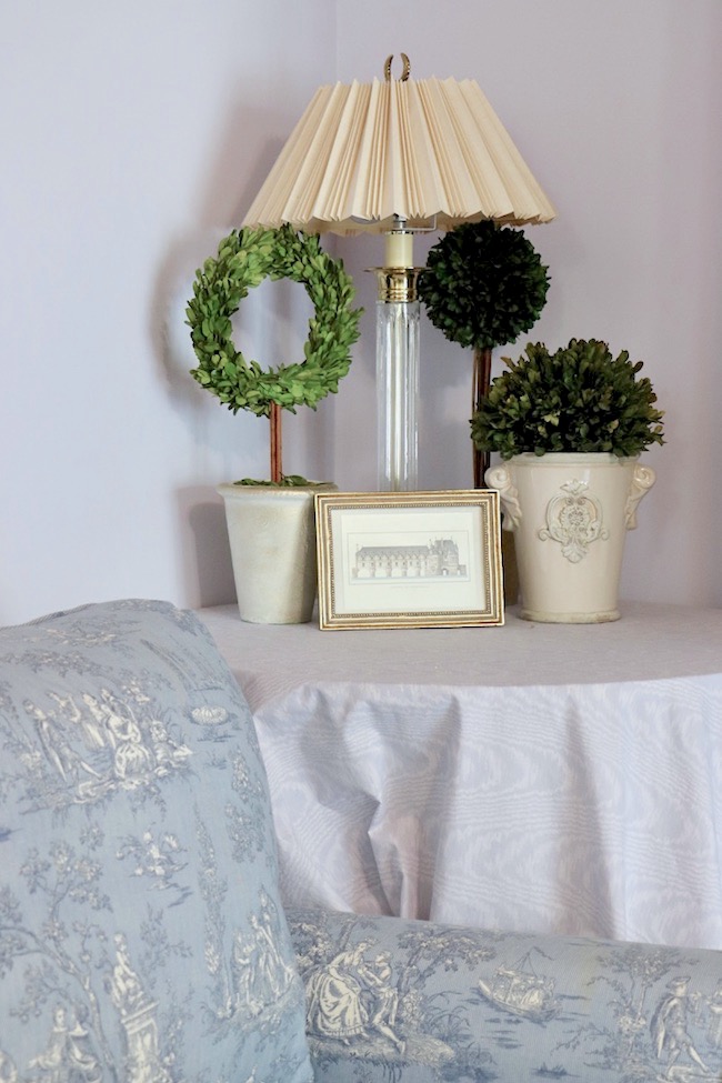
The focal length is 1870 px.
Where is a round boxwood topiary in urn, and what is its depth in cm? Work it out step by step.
Position in the image: (569, 472)
Edge pixels: (569, 621), (573, 339)
Size in the image = sqrt((573 - 569)^2 + (621 - 339)^2) = 282 px
Actual size ≈ 33.2 cm
Depth = focal length * actual size / size in the image = 1870 * 33.2 / 282 = 220.2 cm
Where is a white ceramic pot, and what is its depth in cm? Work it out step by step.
Position in the image: (570, 531)
Edge pixels: (568, 622), (570, 453)
Size in the image = sqrt((570 - 568)^2 + (622 - 453)^2) = 169 px
Actual size ≈ 20.0 cm
Depth = focal length * actual size / size in the image = 1870 * 20.0 / 169 = 221.3 cm
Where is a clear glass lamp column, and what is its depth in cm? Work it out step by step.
Position in the image: (397, 365)
Edge pixels: (397, 232), (397, 490)
Size in the image = 490 - 232 = 258 px
Actual size ≈ 31.9 cm
Depth = focal length * actual size / size in the image = 1870 * 31.9 / 258 = 231.2 cm
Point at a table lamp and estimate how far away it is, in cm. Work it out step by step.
Position in the image: (399, 197)
Edge pixels: (392, 490), (402, 53)
Size in the image = sqrt((402 - 392)^2 + (490 - 53)^2) = 437 px
Actual size ≈ 51.9 cm
Depth = focal length * actual size / size in the image = 1870 * 51.9 / 437 = 222.1 cm
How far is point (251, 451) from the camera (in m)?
2.474
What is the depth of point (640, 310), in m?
2.479
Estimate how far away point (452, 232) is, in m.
2.366
